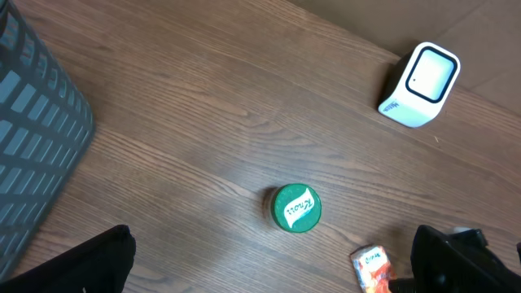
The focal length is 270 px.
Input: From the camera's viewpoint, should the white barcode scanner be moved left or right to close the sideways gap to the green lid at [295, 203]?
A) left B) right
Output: A
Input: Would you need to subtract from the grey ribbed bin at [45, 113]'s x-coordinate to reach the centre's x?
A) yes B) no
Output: B
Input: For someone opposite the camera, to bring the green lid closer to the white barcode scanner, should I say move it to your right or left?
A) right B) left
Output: B
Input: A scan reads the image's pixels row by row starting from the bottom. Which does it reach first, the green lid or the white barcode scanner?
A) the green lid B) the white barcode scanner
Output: A
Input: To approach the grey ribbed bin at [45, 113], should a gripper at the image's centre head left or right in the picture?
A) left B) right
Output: A
